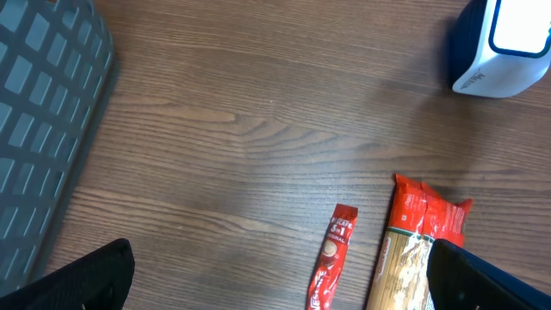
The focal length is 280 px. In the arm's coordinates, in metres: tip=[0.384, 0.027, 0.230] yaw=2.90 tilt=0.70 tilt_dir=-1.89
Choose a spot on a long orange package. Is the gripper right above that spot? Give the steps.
Long orange package: at (322, 288)
Where the gripper would land: (262, 234)
Error right in the image ~ 0.067 m
Error up in the image ~ -0.056 m
Image right, in the arm's axes = (cos(yaw), sin(yaw)) = (cos(2.90), sin(2.90)) = (-0.971, 0.239)
Image up, in the arm's axes = (-sin(yaw), cos(yaw)) = (-0.239, -0.971)
Move = error right * image right + error up * image up = 0.067 * (-0.971, 0.239) + (-0.056) * (-0.239, -0.971) = (-0.052, 0.070) m
Goal = tip + move = (0.384, 0.027) + (-0.052, 0.070) = (0.332, 0.097) m
Length of the move = sqrt((-0.052)**2 + 0.070**2) = 0.087 m
Lined up (within 0.02 m)? 0.087 >= 0.02, so no
